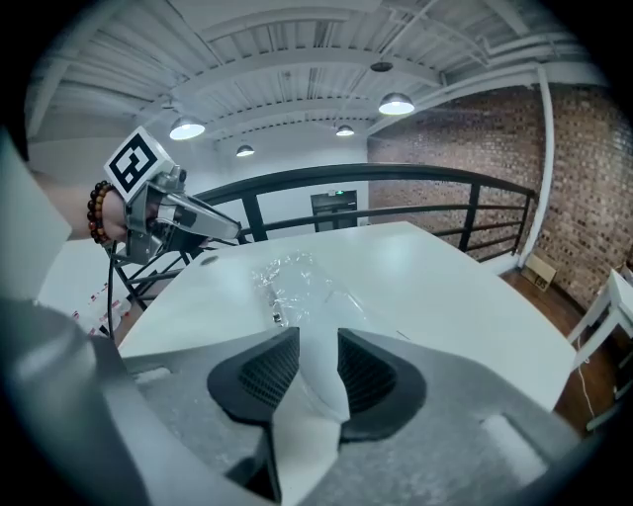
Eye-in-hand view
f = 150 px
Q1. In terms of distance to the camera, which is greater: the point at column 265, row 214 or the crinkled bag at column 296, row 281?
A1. point at column 265, row 214

